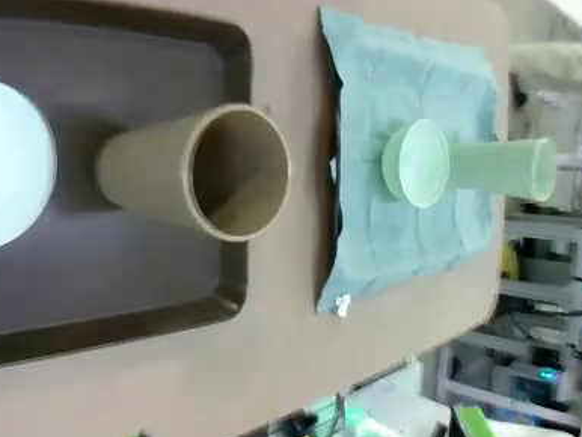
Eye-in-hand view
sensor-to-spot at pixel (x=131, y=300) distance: 0.5 m
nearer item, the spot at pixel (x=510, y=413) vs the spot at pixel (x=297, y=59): the spot at pixel (x=297, y=59)
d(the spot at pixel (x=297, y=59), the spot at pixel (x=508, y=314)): 2.3 m
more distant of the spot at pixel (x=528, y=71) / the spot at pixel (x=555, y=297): the spot at pixel (x=528, y=71)
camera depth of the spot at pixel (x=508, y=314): 2.6 m
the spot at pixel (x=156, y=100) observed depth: 0.5 m
